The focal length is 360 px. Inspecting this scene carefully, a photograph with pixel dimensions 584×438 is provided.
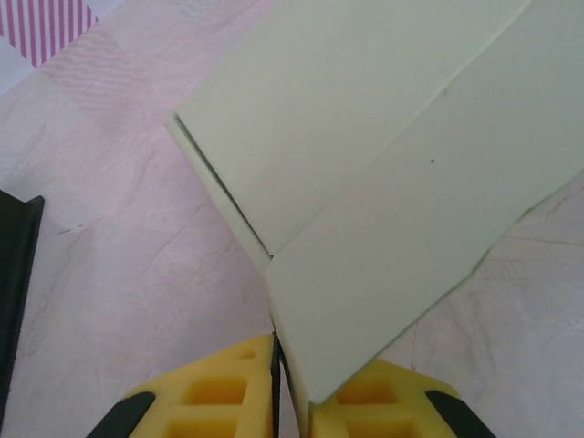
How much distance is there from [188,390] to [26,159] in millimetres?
282

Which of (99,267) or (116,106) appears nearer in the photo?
(99,267)

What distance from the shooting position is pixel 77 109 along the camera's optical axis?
0.28 metres

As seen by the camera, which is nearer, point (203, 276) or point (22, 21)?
point (203, 276)

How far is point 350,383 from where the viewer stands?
2.69 inches

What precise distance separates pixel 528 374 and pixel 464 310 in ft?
0.07

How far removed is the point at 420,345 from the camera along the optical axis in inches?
4.38

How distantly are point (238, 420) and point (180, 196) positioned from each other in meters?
0.15

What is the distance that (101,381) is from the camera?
0.14m

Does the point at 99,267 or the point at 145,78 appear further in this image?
the point at 145,78

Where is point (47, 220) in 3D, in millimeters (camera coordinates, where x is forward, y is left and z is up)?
(216, 145, 0)

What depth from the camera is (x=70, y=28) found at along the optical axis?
0.39 m

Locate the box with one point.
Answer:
(383, 164)

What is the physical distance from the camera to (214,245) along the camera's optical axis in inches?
6.34

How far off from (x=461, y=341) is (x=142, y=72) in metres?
0.28

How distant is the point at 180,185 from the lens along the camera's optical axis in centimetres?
19.1

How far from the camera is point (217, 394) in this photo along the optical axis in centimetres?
6.8

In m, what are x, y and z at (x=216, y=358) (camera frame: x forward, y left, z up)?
(0.075, 0.015, -0.029)
